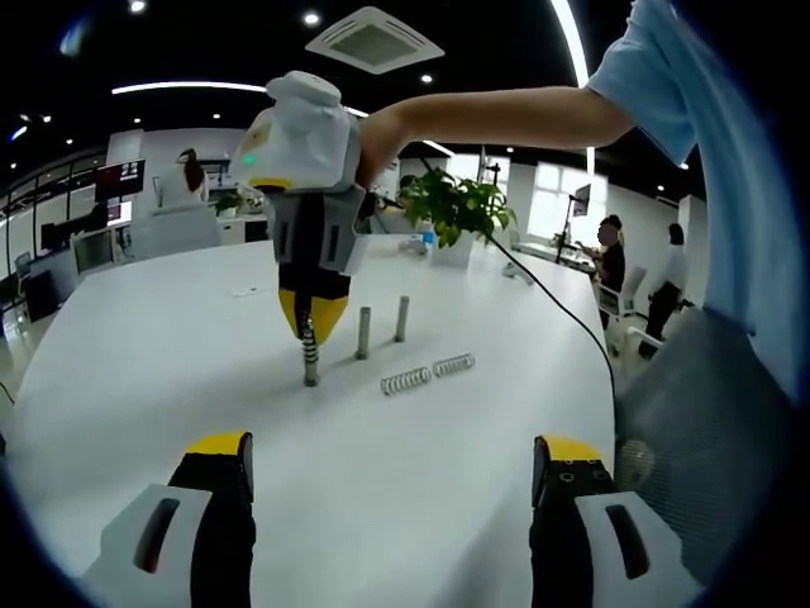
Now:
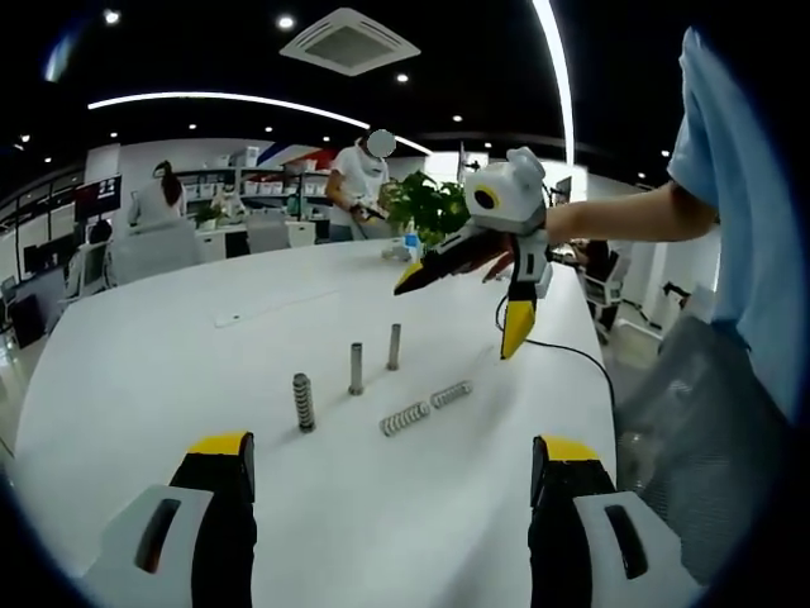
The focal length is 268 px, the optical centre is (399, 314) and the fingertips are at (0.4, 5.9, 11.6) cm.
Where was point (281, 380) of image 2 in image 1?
[291, 344]
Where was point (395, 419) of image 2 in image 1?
[396, 380]
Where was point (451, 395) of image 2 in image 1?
[453, 366]
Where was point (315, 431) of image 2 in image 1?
[319, 386]
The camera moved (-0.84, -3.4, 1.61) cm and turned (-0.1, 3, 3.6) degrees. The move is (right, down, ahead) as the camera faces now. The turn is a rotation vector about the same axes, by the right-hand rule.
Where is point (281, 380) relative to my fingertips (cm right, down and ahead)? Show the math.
Match in image 1: (291, 344)
Lens distortion: too large to triangulate
Estimated depth ≈ 28.2 cm
Right of the camera ≈ -13.6 cm
Down from the camera ≈ 7.7 cm
From the fingertips = (right, down, depth) - fingertips = (-13.6, 7.7, 28.2) - (0.4, 5.9, 11.6) = (-14.0, 1.8, 16.6) cm
If I closed now, would that point be between the fingertips? no
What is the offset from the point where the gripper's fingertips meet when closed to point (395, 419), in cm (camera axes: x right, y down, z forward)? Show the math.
Match in image 1: (396, 380)
Lens distortion: too large to triangulate
Estimated depth ≈ 23.6 cm
Right of the camera ≈ -0.3 cm
Down from the camera ≈ 9.8 cm
From the fingertips = (right, down, depth) - fingertips = (-0.3, 9.8, 23.6) - (0.4, 5.9, 11.6) = (-0.7, 3.9, 12.0) cm
If I closed now, would that point be between the fingertips? no
